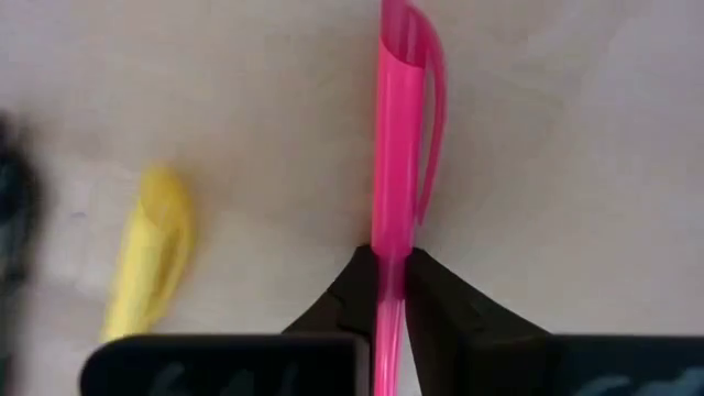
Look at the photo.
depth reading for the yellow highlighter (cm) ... 10.3
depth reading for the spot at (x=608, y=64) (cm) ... 8.9
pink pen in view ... Y.
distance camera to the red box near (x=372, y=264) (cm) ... Not in this picture.
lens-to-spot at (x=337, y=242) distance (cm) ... 10.6
